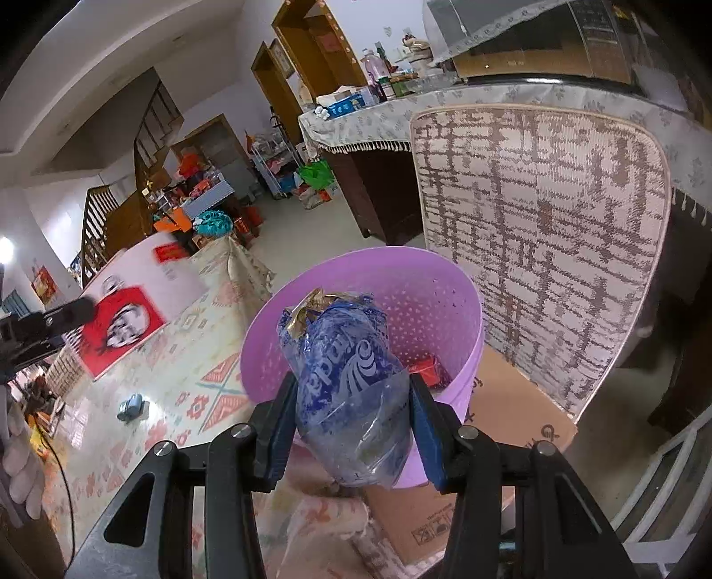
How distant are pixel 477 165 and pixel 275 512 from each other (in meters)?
0.442

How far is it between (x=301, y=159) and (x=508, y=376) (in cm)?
397.5

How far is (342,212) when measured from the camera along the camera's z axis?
246.7 centimetres

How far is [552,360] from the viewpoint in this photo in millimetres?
337

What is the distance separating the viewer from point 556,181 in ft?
0.718

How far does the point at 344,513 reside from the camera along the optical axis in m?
0.220

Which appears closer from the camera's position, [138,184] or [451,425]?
[451,425]

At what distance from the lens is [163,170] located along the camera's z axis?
2564 millimetres

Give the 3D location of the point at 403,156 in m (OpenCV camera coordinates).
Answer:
(0.302, -0.869, 1.381)

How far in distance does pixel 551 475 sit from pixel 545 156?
321 mm

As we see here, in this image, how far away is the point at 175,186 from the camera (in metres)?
2.607

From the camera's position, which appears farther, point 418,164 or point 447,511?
point 418,164

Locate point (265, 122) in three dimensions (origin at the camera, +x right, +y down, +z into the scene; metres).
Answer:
(-1.502, -3.252, 3.832)

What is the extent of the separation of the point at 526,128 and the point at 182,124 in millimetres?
5329

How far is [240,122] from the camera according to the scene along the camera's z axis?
3.723 meters

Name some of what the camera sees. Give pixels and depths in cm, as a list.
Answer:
- blue plastic wrapper [346,378]: 9.3 cm
- table [187,401]: 26.6 cm
- cardboard box [511,414]: 32.7 cm

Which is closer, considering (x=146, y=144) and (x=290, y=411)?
(x=290, y=411)

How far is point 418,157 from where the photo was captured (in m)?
0.413
